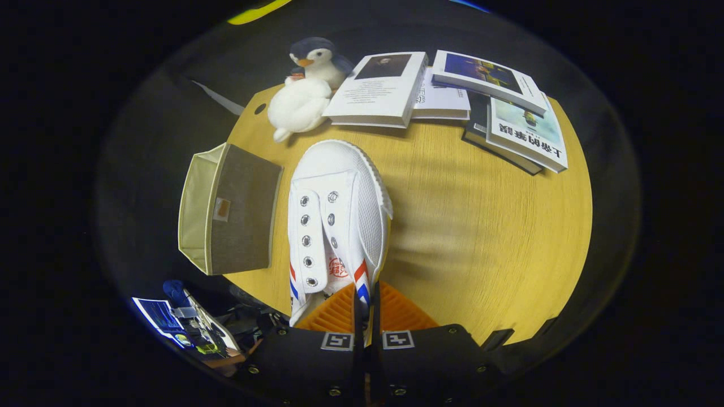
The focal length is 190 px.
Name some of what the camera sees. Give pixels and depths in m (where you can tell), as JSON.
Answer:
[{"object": "plush penguin", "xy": [325, 69]}, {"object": "wooden table", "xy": [481, 226], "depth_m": 0.268}, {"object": "white canvas shoe", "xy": [338, 215]}, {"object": "storage box", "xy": [229, 217], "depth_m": 0.268}]

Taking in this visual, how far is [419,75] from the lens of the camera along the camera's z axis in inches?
10.05

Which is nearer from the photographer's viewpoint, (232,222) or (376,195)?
(376,195)

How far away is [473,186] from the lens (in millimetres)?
280

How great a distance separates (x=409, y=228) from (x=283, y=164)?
344mm

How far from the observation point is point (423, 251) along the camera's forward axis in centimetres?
29.3

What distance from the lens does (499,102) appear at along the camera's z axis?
203mm

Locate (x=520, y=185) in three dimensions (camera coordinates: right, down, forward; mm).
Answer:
(274, -53, 250)

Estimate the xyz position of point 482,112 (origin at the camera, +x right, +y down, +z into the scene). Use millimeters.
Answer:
(204, -202, 238)

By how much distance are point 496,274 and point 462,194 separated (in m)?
0.173

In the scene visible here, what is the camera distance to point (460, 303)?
259 millimetres

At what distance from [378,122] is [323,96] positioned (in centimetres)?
14.9

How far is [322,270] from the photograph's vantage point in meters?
0.123

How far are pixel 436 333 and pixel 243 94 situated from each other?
3.876 feet

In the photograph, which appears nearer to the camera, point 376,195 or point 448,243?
point 376,195

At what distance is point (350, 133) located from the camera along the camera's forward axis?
36.7 cm

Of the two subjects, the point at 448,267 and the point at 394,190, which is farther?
the point at 394,190

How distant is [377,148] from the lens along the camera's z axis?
343 mm
